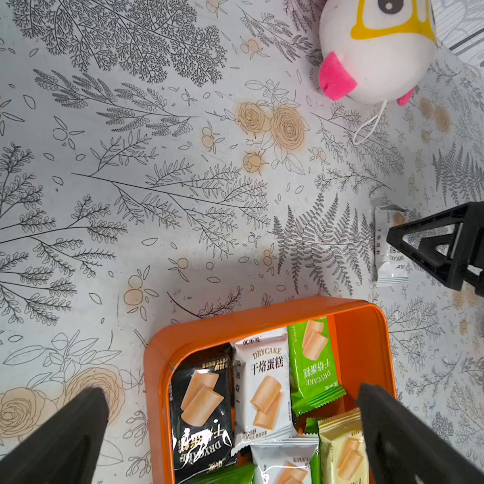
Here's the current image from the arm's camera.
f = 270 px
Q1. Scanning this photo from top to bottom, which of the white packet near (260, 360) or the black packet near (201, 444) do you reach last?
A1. the black packet

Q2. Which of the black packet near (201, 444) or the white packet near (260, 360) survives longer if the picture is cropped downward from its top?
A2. the black packet

